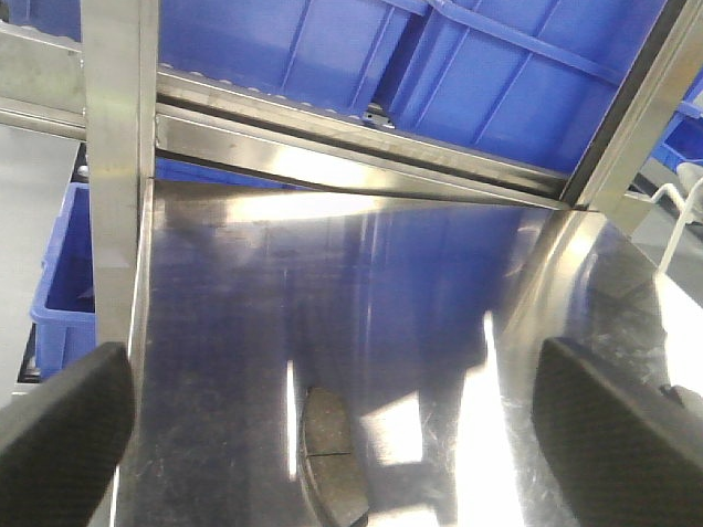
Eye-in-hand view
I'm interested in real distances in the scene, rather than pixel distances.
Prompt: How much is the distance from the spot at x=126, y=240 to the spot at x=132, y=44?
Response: 22.4 centimeters.

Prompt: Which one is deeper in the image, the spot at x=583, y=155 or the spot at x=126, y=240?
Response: The spot at x=583, y=155.

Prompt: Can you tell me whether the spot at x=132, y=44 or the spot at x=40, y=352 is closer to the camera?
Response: The spot at x=132, y=44.

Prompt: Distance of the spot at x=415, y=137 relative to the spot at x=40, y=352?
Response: 65.9 centimeters.

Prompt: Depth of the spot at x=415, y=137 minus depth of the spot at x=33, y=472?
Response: 62.6 centimeters.

